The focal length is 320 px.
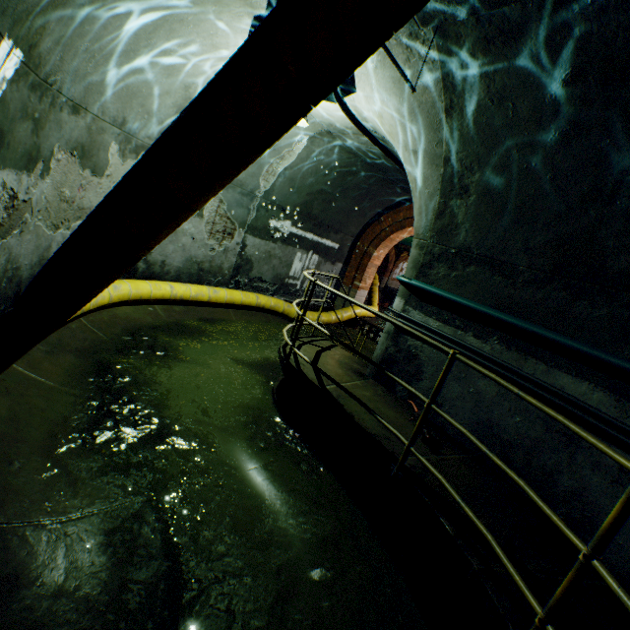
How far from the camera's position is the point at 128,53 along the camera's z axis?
371 cm

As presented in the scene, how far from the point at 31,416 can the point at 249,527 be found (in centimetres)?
231

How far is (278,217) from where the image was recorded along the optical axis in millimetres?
8289

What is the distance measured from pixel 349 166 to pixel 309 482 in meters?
6.92

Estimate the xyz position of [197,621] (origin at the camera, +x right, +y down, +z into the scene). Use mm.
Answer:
(-820, 2137, 2195)

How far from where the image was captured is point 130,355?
4824 millimetres

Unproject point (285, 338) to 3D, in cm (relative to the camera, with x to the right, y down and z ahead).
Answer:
(-42, 34, 461)

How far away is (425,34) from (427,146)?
45.8 inches

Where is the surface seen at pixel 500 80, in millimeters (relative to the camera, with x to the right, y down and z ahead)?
(1710, -2163, 2902)

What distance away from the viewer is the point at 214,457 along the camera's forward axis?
3672mm

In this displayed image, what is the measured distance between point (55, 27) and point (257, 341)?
590 centimetres

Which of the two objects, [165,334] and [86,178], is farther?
[165,334]

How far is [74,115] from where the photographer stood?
3756 millimetres

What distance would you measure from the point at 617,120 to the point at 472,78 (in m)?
1.28

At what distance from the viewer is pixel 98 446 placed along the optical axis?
10.1 feet

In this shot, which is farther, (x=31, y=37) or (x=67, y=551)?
(x=31, y=37)

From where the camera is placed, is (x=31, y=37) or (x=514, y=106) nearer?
(x=31, y=37)

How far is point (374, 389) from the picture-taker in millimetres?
4660

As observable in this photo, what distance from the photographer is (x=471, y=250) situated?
4.02 m

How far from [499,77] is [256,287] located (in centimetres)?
697

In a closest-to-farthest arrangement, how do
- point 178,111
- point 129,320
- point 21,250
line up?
point 21,250 → point 178,111 → point 129,320

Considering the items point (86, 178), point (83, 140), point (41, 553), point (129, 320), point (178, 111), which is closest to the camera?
point (41, 553)

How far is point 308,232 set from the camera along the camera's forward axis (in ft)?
30.4
